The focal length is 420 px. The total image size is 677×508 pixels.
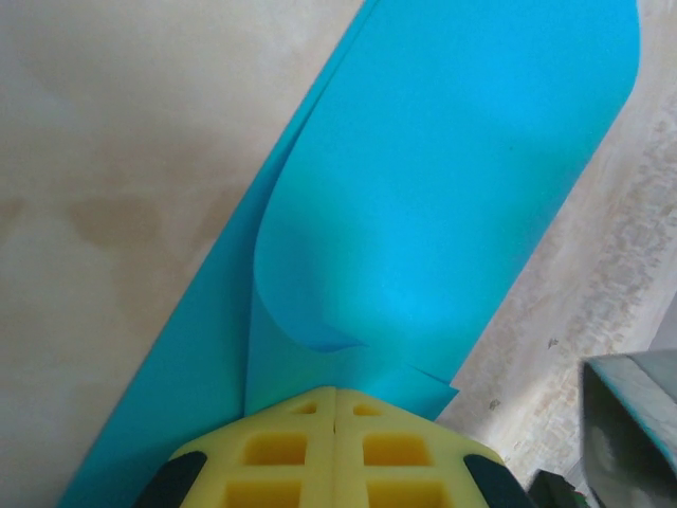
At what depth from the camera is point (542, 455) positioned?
0.960 feet

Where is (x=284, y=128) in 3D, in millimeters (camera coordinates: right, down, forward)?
(-7, -19, 61)

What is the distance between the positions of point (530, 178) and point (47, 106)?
4.66 inches

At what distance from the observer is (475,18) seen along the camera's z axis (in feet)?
0.26

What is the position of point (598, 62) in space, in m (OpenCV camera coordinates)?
(0.080, -0.058, 0.123)

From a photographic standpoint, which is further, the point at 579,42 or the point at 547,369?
the point at 547,369

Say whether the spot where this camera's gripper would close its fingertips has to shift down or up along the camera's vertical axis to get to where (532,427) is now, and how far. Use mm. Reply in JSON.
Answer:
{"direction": "down", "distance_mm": 65}

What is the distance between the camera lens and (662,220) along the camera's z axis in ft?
0.91

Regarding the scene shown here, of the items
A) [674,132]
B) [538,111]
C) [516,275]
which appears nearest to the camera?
[538,111]

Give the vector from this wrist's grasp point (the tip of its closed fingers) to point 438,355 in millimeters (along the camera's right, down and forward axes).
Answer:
(30, -6, 27)

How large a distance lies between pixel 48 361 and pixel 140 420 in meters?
0.02

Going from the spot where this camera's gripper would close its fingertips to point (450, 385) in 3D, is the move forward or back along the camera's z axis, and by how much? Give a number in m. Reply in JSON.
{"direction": "forward", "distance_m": 0.040}

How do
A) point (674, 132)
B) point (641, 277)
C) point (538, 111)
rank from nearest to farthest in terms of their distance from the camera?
point (538, 111) → point (674, 132) → point (641, 277)

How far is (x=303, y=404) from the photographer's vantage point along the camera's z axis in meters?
0.08

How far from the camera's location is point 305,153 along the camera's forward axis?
0.214ft

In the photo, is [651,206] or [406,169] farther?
[651,206]

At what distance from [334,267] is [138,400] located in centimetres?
3.9

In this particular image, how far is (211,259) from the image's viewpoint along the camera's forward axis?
61 millimetres

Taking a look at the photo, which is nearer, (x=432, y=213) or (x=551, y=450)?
(x=432, y=213)

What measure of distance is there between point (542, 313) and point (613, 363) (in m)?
0.08

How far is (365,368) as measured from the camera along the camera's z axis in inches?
3.87

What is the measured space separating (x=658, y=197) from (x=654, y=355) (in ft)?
0.66

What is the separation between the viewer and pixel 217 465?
2.37 inches

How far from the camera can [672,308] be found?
0.52m

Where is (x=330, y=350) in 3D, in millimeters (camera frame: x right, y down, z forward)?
(0, 19, 87)

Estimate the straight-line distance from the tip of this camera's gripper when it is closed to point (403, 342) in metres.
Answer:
0.02

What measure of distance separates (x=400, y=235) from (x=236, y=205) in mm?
41
